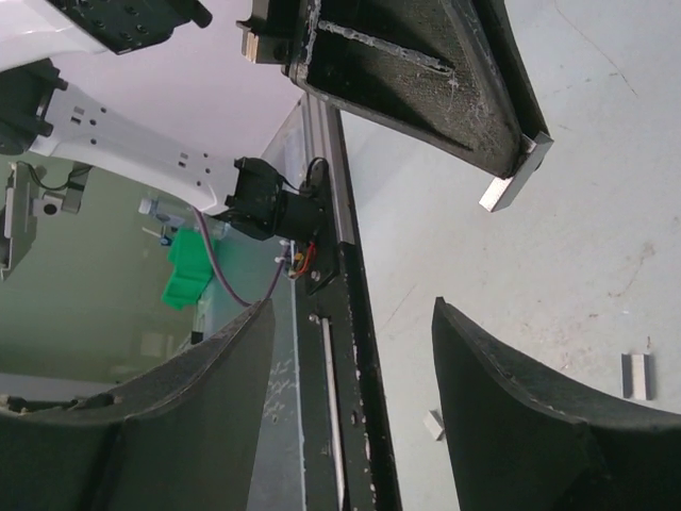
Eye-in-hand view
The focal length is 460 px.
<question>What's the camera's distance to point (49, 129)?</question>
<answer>41.3 cm.</answer>
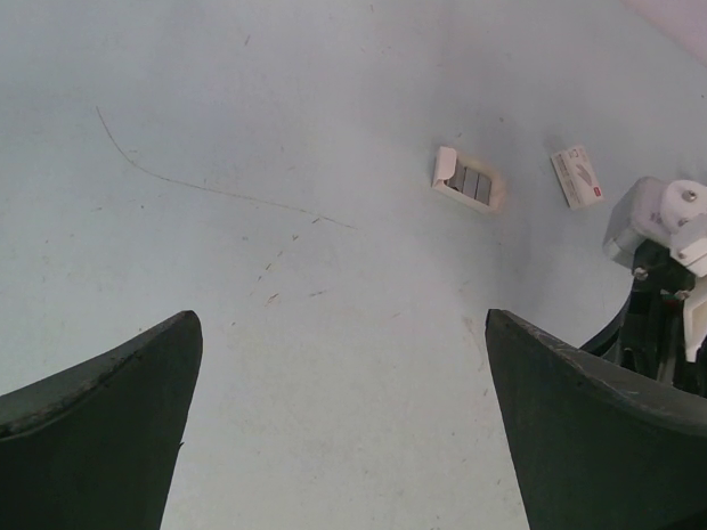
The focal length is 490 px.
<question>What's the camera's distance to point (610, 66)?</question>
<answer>53.7 cm.</answer>
